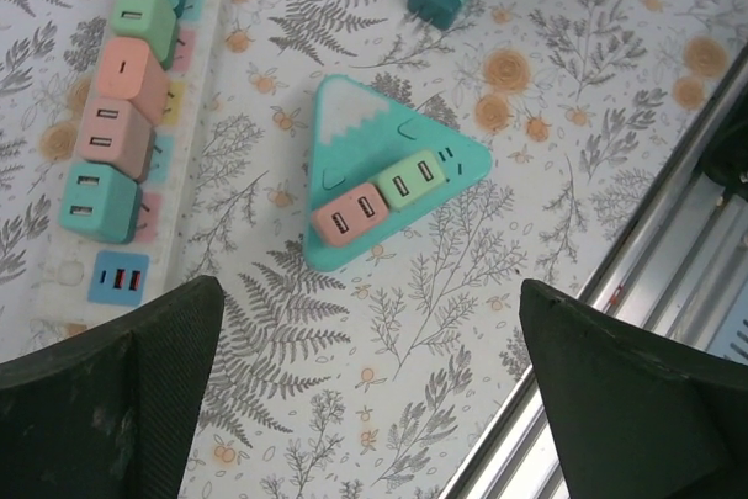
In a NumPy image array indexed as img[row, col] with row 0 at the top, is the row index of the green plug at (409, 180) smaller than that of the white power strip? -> yes
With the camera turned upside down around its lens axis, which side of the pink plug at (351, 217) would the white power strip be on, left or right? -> right
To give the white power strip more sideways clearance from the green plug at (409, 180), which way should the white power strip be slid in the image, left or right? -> left
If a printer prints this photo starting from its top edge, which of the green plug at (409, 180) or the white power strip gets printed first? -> the green plug
